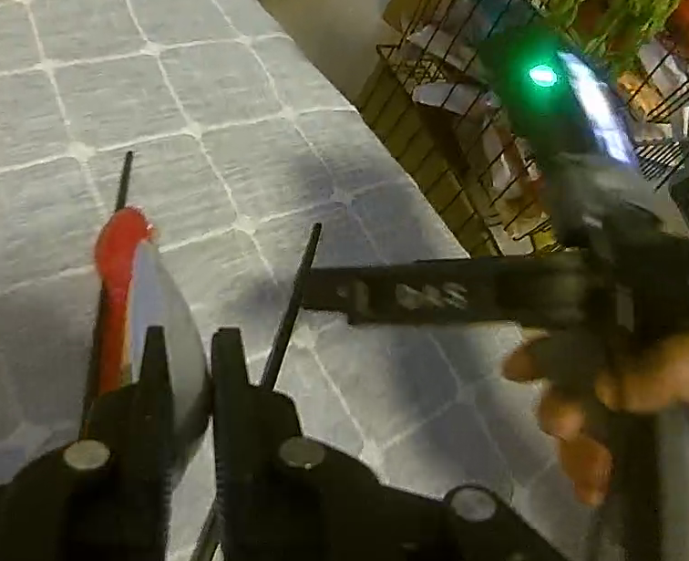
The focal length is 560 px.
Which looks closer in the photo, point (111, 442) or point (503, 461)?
point (111, 442)

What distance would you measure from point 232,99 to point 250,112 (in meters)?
0.014

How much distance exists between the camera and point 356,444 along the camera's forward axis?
0.886 feet

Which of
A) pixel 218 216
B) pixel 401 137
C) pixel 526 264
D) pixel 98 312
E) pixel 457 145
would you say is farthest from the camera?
pixel 401 137

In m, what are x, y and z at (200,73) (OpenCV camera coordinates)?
(-0.090, -0.135, 0.339)

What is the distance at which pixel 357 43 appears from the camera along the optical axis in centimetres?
101.5

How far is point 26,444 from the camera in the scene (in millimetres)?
198

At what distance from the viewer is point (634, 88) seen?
1.343 ft

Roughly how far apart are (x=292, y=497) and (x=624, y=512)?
0.521ft

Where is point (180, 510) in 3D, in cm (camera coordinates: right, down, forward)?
(-6.4, 10.0, 21.9)

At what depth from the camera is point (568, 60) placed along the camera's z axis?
0.551ft

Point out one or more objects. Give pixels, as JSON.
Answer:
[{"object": "white spoon", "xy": [167, 326]}, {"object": "red utensil", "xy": [118, 262]}]

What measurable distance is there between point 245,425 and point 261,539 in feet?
0.078

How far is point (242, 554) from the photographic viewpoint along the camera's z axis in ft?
0.237

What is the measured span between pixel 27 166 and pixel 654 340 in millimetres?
288

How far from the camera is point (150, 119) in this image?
304mm

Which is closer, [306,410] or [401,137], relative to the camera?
[306,410]

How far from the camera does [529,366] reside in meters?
0.209
